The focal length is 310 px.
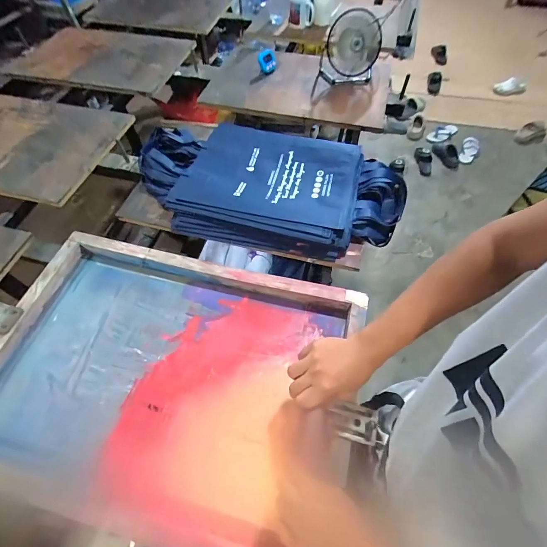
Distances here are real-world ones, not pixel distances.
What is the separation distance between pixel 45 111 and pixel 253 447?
1.18 m

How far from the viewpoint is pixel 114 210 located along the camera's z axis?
6.816 feet

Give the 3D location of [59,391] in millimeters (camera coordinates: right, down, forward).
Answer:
(-387, 213, 567)

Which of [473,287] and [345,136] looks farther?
[345,136]

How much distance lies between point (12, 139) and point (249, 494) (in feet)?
3.77

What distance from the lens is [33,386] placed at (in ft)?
1.88

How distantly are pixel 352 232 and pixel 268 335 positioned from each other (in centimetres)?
29.9

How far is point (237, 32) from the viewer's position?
6.203 feet

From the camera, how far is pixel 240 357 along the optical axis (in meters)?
0.58

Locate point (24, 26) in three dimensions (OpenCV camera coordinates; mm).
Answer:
(-1580, -1566, 1992)

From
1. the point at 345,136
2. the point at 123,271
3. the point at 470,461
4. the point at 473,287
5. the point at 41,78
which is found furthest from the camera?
the point at 41,78

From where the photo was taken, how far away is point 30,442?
20.32 inches

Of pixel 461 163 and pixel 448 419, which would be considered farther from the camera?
pixel 461 163

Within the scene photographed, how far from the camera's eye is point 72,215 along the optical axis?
2126mm

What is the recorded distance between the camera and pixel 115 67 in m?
1.23

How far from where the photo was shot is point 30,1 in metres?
1.89

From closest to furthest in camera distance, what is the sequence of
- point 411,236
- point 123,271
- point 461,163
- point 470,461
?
point 470,461, point 123,271, point 411,236, point 461,163

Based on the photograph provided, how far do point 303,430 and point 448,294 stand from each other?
29.8cm

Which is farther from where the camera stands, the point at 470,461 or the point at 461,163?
the point at 461,163

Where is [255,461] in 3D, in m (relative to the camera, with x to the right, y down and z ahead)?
(-0.029, 0.298, 0.499)

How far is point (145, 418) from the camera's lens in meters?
0.54

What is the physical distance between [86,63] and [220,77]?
0.63 metres

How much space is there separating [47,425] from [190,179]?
57.8 centimetres
